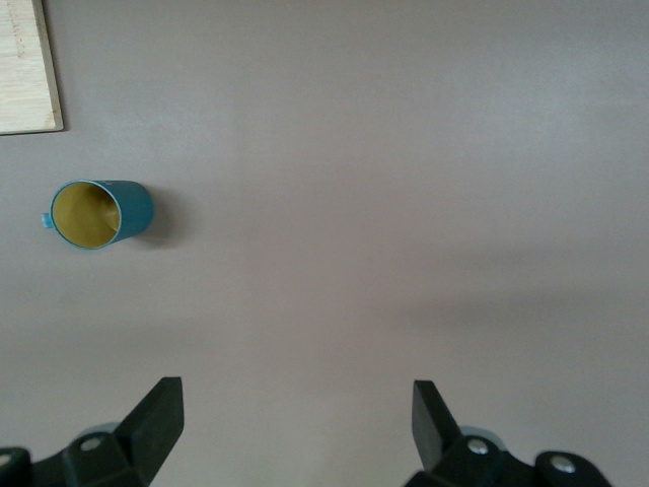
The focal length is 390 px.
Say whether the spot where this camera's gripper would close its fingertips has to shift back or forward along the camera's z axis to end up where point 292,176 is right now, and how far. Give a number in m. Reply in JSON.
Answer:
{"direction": "forward", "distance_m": 0.371}

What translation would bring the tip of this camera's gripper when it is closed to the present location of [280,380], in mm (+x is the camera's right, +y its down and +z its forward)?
(-60, 145, 426)

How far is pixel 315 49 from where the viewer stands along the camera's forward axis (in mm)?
506

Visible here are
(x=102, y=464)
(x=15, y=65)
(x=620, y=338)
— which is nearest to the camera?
(x=102, y=464)

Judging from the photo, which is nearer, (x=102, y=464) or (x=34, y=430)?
(x=102, y=464)

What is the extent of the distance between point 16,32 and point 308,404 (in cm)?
63.7

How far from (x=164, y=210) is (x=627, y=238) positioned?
652 mm

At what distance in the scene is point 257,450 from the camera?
61.1cm

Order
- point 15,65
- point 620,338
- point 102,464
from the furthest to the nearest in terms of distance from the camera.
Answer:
point 620,338 > point 15,65 > point 102,464

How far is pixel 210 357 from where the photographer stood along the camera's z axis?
583mm

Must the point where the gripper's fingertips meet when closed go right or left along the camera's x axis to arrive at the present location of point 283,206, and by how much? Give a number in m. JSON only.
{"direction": "left", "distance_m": 0.049}

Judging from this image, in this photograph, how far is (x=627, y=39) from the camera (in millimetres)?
503

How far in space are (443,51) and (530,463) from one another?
60.8 centimetres

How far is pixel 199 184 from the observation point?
538 millimetres

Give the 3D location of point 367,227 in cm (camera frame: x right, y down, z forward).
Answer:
(5.6, -2.4, 54.8)

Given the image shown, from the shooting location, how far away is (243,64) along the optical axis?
0.51 m

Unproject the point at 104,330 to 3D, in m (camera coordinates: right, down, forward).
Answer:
(-0.329, 0.126, 0.576)

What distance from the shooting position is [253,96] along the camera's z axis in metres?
0.52

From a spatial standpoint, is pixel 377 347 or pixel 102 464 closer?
pixel 102 464

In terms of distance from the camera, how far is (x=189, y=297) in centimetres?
56.7

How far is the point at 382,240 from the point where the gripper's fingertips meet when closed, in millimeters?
402

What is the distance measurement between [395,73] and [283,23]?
15.8 centimetres

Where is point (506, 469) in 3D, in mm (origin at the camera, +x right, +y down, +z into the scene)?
(46, 57, 99)

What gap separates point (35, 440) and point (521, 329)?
0.76 meters

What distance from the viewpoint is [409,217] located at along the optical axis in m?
0.55

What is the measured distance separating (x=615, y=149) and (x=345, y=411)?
0.53m
